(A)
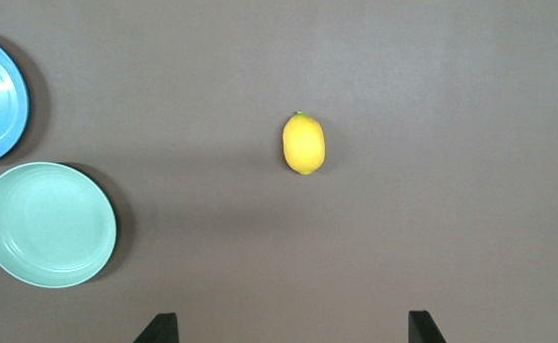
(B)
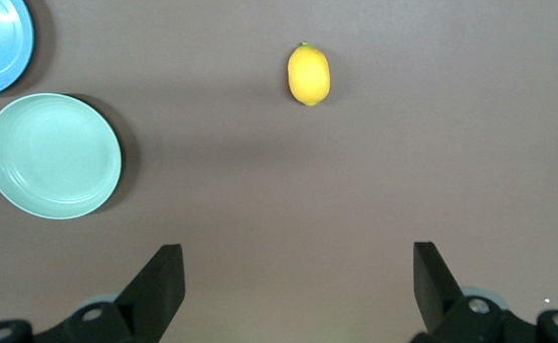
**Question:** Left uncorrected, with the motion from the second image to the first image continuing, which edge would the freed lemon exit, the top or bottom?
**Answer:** bottom

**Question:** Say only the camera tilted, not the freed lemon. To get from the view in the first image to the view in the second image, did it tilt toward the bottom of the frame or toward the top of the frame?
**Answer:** toward the bottom of the frame

